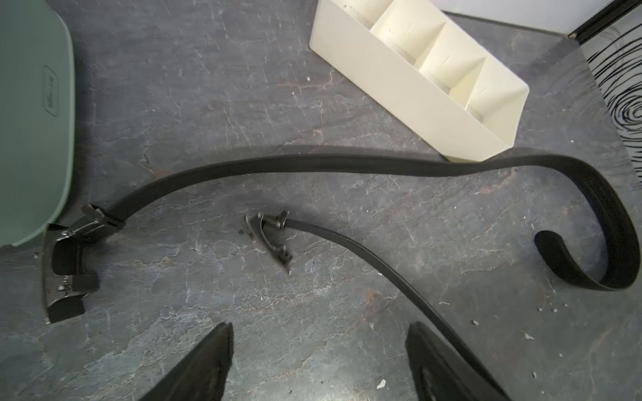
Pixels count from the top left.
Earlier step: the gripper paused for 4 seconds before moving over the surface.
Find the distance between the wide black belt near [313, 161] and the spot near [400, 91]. 0.145 m
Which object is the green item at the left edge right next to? It is next to the buckle end of the wide strap.
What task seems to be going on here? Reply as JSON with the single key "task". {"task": "picking up or tidying items lying on a grey surface"}
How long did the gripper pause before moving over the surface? 4 seconds
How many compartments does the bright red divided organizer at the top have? The divided organizer is cream rather than red, and it shows four compartments.
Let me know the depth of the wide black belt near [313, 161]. 0.272 m
